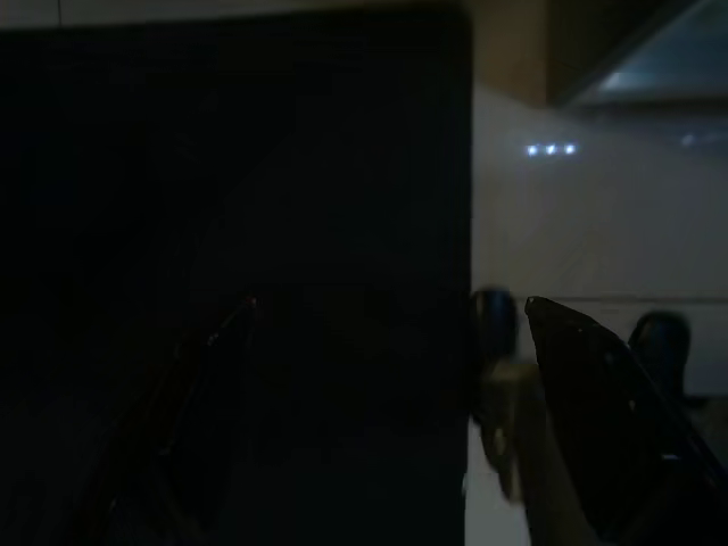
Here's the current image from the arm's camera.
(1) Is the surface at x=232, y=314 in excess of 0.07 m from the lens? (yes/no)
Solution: yes
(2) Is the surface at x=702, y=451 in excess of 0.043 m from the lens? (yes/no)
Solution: yes
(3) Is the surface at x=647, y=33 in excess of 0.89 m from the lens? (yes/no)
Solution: no
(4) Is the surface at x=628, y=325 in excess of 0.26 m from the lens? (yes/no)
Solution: yes
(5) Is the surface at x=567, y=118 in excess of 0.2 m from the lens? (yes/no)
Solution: yes
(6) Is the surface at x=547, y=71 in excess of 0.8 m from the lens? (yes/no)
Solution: no
